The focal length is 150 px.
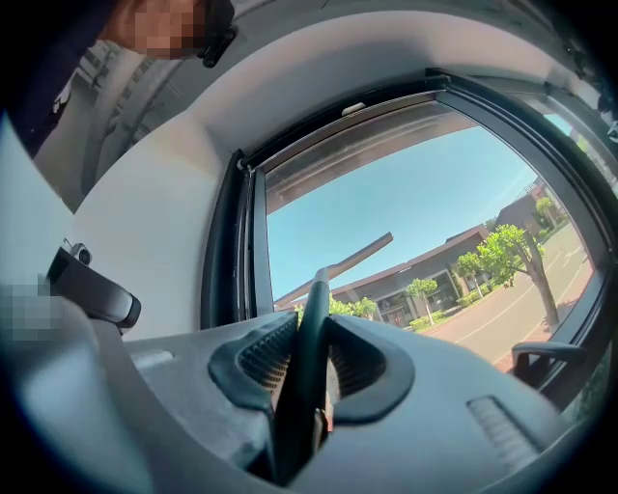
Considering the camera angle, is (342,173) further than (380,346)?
Yes

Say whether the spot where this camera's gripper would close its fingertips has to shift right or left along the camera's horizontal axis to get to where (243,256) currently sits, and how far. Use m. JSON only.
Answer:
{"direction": "left", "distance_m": 0.128}

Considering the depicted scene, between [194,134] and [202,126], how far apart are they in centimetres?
8.0

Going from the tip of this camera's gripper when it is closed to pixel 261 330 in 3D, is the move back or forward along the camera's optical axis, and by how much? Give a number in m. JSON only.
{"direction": "back", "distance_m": 0.039}

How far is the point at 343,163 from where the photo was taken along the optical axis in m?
0.417

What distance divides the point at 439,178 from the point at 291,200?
1.361 feet

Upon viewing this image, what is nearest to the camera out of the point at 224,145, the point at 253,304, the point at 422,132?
the point at 253,304

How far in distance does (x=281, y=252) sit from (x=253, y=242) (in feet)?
0.299

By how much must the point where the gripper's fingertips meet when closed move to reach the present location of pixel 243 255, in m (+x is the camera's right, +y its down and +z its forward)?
(-0.129, -0.034, 0.168)

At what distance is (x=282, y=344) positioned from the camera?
79 millimetres

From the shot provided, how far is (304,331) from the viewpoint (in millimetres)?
93

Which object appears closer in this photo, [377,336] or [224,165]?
[377,336]

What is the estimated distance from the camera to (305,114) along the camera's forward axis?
429 millimetres

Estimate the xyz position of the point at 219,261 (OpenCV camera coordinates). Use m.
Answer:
(-0.177, 0.032, 0.252)

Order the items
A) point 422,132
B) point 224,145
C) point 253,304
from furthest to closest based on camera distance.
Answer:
point 224,145 → point 422,132 → point 253,304

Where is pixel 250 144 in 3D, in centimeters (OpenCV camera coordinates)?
(-24.4, -39.8, 48.6)

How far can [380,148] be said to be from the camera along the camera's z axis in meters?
0.377

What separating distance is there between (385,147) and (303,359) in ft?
1.715

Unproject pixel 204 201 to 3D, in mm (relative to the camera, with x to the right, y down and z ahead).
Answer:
(-264, -108, 303)

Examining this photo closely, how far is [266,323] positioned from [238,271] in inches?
8.07

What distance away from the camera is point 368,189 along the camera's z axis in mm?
347

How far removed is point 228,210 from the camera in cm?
32.6

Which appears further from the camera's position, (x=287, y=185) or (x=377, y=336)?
(x=287, y=185)

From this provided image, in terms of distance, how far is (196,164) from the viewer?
0.307 m

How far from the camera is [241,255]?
27.2 centimetres

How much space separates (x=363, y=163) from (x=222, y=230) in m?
0.412

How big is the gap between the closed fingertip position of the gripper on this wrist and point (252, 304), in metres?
0.169
